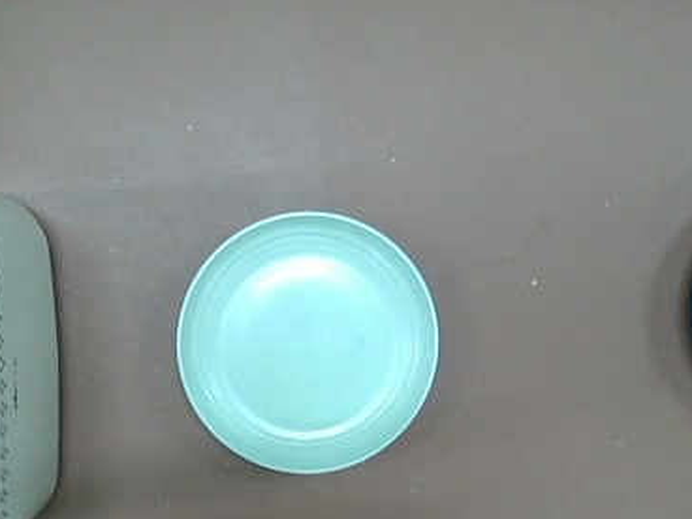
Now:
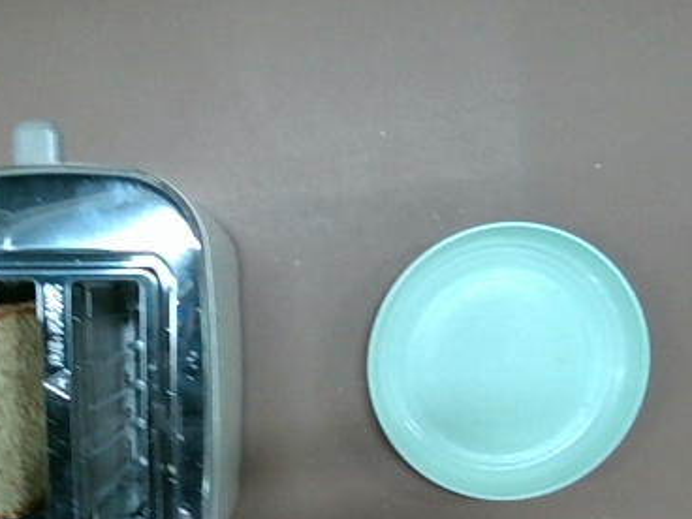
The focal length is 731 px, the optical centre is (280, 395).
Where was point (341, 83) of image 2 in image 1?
[149, 79]
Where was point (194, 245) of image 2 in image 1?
out of view
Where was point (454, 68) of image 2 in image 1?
[255, 67]
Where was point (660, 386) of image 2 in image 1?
[457, 365]
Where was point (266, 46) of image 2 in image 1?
[75, 42]
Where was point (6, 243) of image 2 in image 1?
out of view
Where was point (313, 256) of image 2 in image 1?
[127, 244]
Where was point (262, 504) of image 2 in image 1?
[86, 482]
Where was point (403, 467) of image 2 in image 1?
[217, 444]
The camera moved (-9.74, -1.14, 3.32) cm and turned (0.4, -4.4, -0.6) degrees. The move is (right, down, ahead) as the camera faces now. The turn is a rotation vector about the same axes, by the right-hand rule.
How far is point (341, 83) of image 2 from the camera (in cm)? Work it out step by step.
Same point in image 1: (149, 79)
Lens distortion: small
Corrected for the turn = (149, 79) rotated by (-0.4, 4.4, 0.6) degrees = (210, 87)
Disparity in x = 210 - 341 = -131 px
Pixels from centre = 210 - 280 = -70 px
Depth = (focal length × move right - pixels from centre × move ahead) / disparity = (731 × (-9.74) - (-70) × 3.32) / (-131) = (-7119.94 - (-232.4)) / (-131) = -6887.54 / (-131) = 52.6 cm
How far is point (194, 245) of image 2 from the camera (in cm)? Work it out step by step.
Same point in image 1: out of view, so can't triangulate
Estimated depth ≈ 36.1 cm
